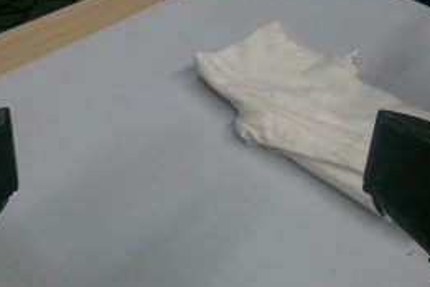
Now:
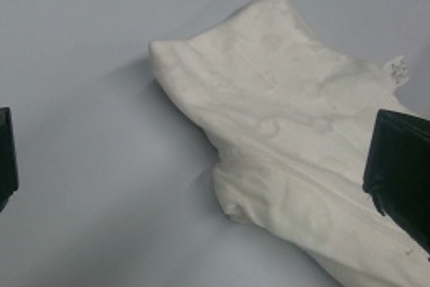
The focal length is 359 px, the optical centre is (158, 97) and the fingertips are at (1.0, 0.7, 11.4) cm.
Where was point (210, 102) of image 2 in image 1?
[230, 83]
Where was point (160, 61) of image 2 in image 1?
[200, 63]
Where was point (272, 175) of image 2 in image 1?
[266, 115]
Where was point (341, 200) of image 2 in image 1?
[308, 127]
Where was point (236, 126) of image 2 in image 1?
[246, 93]
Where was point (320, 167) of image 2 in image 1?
[298, 113]
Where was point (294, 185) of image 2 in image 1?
[278, 119]
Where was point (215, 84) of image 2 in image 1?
[234, 75]
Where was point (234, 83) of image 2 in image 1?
[247, 74]
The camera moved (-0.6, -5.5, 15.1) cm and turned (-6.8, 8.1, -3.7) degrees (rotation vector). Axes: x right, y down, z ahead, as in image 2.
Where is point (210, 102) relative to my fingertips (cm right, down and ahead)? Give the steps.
Same point in image 1: (230, 83)
Lens distortion: small
Corrected for the turn = (230, 83) rotated by (6.8, -8.1, 3.7) degrees = (181, 44)
Shift in y = 44 - 102 = -58 px
Pixels from centre = 44 - 97 = -53 px
Depth = (focal length · move down - pixels from centre · move ahead) / shift = (359 · (-5.5) - (-53) · 15.1) / (-58) = (-1974.5 - (-800.3)) / (-58) = -1174.2 / (-58) = 20.2 cm
Right of the camera = (x - centre x) · depth / focal length = (210 - 158) · 20.2 / 359 = 2.9 cm
Down from the camera = (y - centre y) · depth / focal length = (102 - 97) · 20.2 / 359 = 0.3 cm
From the fingertips = (right, down, depth) - fingertips = (2.9, 0.3, 20.2) - (1.0, 0.7, 11.4) = (1.9, -0.4, 8.8) cm
Is that point where the fingertips would close? no
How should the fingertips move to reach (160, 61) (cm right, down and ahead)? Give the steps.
Same point in image 1: (200, 63)
Lens distortion: small
Corrected for the turn = (200, 63) rotated by (6.8, -8.1, 3.7) degrees = (153, 21)
Shift in y = 21 - 61 = -40 px
Pixels from centre = 21 - 97 = -76 px
Depth = (focal length · move down - pixels from centre · move ahead) / shift = (359 · (-5.5) - (-76) · 15.1) / (-40) = (-1974.5 - (-1147.6)) / (-40) = -826.9 / (-40) = 20.7 cm
Right of the camera = (x - centre x) · depth / focal length = (160 - 158) · 20.7 / 359 = 0.1 cm
Down from the camera = (y - centre y) · depth / focal length = (61 - 97) · 20.7 / 359 = -2.1 cm
From the fingertips = (right, down, depth) - fingertips = (0.1, -2.1, 20.7) - (1.0, 0.7, 11.4) = (-0.9, -2.8, 9.3) cm
Is that point where the fingertips would close? no
